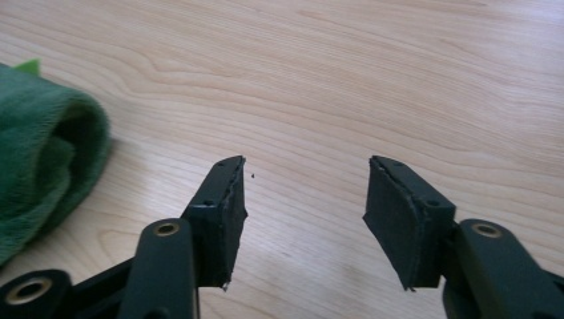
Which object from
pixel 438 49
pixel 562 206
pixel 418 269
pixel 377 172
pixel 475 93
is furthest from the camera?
pixel 438 49

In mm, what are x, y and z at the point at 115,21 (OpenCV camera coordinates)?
(-151, -126, 260)

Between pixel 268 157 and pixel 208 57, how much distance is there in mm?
106

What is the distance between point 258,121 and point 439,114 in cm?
11.2

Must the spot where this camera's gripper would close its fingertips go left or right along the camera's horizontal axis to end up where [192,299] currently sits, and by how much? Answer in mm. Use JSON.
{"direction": "left", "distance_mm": 24}

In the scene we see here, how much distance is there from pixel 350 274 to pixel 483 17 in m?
0.227

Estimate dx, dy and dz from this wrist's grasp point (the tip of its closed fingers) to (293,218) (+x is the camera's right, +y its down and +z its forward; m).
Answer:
(-0.003, 0.022, 0.036)

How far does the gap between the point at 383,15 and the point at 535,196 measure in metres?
0.169

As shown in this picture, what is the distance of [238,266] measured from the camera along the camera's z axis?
0.137m

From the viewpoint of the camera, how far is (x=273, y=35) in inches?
9.10

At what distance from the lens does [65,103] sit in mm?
144

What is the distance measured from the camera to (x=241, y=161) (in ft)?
0.325

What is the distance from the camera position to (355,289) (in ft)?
0.420

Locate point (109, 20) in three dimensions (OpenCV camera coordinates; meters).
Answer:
(-0.157, -0.128, 0.263)

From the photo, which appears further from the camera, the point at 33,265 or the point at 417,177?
the point at 33,265

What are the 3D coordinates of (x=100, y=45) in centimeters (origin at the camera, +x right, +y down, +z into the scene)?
(-15.3, -9.7, 24.2)

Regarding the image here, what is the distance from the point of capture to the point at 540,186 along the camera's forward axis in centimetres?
14.7

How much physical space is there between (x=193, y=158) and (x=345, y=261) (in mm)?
103

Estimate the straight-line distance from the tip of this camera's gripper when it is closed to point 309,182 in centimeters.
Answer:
4.6

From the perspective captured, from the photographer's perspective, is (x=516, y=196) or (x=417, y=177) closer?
(x=417, y=177)

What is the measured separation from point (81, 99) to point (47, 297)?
135 mm

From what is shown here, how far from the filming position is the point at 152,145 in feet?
0.593

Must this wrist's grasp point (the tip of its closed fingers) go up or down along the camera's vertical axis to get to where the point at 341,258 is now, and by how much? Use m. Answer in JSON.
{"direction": "down", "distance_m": 0.038}

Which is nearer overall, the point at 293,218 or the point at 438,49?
the point at 293,218

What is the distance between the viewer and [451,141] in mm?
166

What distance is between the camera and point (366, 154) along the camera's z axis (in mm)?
165

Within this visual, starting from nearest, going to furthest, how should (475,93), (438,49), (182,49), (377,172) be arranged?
(377,172)
(475,93)
(438,49)
(182,49)
